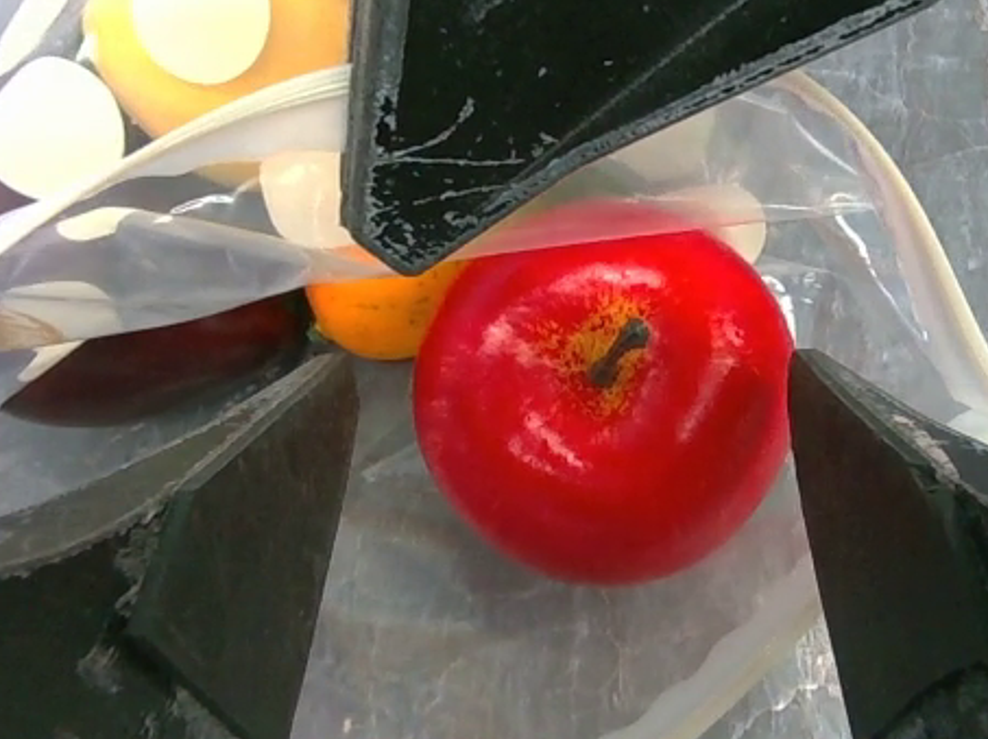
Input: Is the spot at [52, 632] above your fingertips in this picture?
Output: No.
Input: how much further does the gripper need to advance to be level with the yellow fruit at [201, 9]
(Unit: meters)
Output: 0.062 meters.
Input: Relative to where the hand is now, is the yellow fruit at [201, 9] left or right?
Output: Left.
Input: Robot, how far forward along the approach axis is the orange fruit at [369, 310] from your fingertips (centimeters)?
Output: 4.1 centimeters.
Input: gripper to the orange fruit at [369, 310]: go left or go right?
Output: Left.
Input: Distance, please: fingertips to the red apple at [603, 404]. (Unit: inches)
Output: 0.5 inches.
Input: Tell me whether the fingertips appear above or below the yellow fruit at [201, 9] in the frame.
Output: Below.
